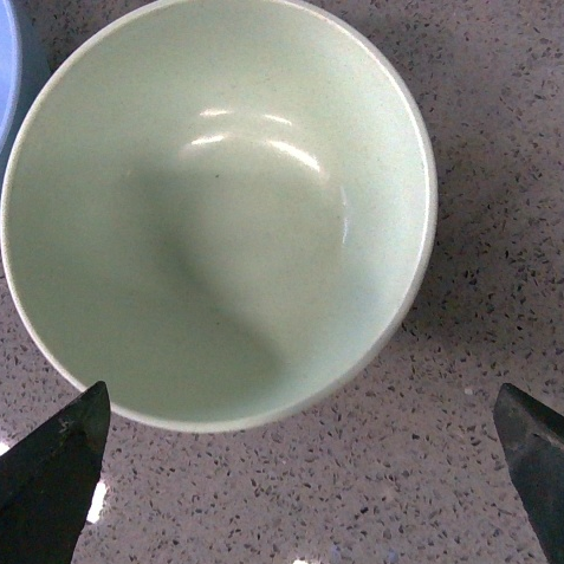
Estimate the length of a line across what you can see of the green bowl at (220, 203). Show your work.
Physical size ≈ 13.3 cm
Edges: (1, 215), (435, 215)
Apparent size = 435 − 1 = 434 px
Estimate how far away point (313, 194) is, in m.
0.188
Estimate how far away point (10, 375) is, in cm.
21.0
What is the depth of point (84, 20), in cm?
21.8
